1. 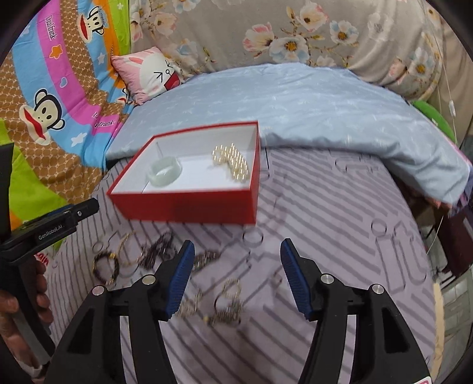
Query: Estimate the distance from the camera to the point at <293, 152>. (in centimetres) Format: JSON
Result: {"value_cm": 32.9}
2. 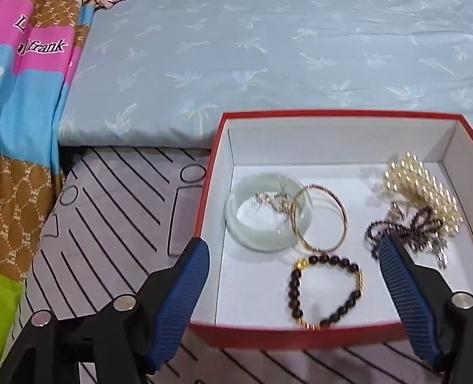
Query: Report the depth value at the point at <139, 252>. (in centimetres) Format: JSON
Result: {"value_cm": 25.6}
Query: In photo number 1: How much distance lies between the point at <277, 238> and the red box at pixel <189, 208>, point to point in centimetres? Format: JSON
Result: {"value_cm": 11.5}
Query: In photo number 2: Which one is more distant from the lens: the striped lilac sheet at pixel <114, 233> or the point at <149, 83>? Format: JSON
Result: {"value": "point at <149, 83>"}
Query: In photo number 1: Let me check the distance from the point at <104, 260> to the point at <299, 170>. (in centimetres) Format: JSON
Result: {"value_cm": 35.4}
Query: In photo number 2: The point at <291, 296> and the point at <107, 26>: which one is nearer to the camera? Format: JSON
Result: {"value": "point at <291, 296>"}
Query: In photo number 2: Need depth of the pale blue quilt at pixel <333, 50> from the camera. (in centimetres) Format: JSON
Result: {"value_cm": 38.2}
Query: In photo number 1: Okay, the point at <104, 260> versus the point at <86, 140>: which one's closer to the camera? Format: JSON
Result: {"value": "point at <104, 260>"}
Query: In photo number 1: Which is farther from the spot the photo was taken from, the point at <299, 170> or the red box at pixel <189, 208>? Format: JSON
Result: {"value": "point at <299, 170>"}
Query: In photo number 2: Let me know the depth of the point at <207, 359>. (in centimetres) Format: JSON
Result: {"value_cm": 19.7}
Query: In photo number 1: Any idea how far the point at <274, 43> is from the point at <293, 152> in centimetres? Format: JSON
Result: {"value_cm": 84.9}
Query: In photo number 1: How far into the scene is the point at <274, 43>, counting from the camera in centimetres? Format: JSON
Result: {"value_cm": 71.3}
